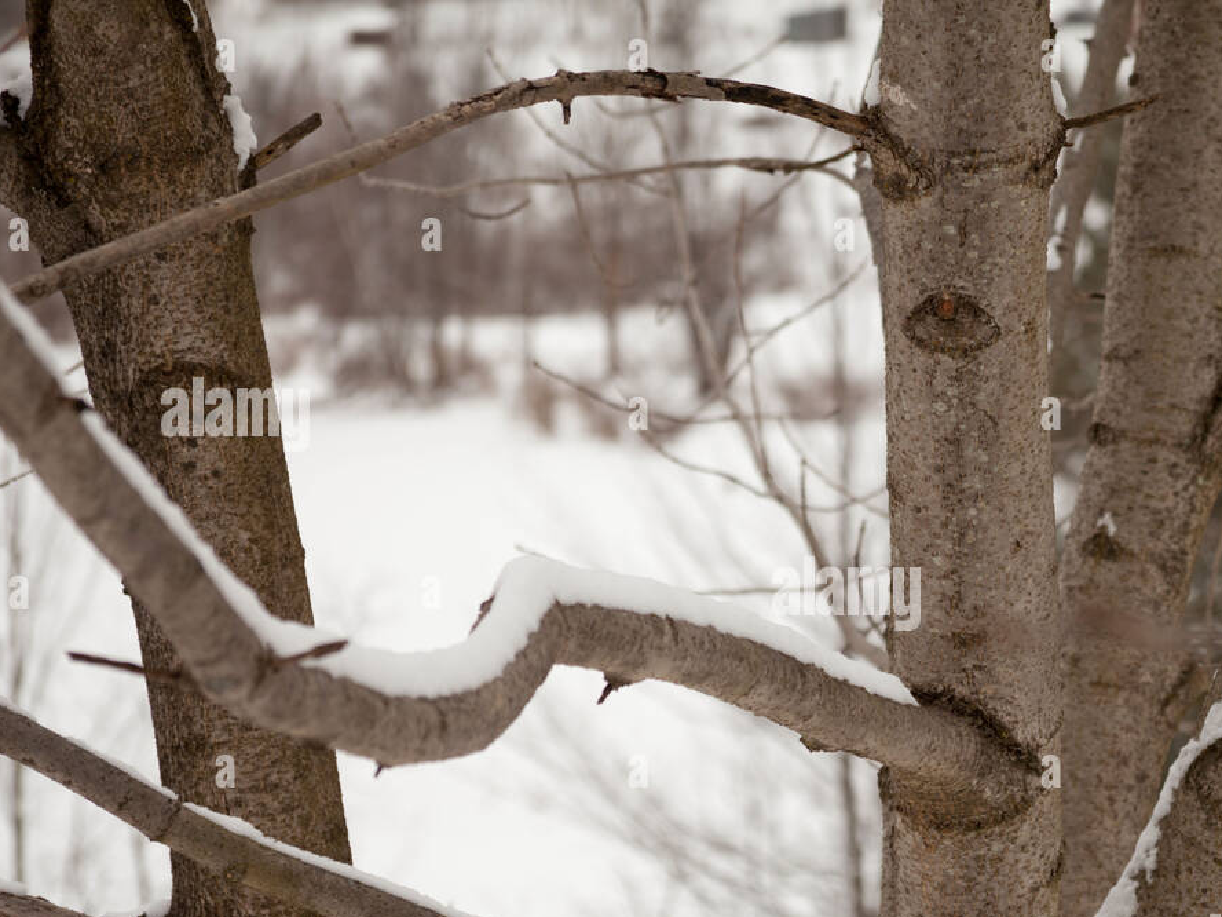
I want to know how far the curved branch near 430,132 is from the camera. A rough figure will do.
The curved branch near 430,132 sits about 119 cm away.
